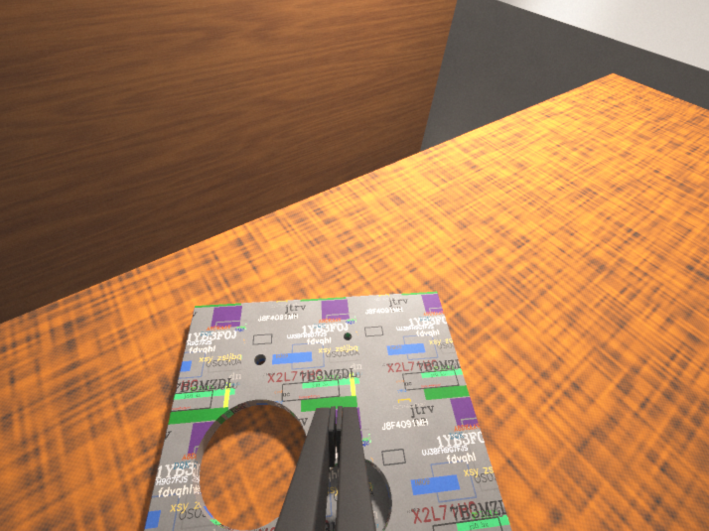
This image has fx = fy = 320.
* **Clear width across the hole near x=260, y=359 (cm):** 0.7
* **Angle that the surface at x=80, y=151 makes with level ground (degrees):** 90
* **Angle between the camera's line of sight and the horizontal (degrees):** 52
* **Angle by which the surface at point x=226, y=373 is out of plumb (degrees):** 90
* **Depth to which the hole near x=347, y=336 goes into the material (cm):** 0.6
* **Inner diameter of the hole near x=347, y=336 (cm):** 0.5
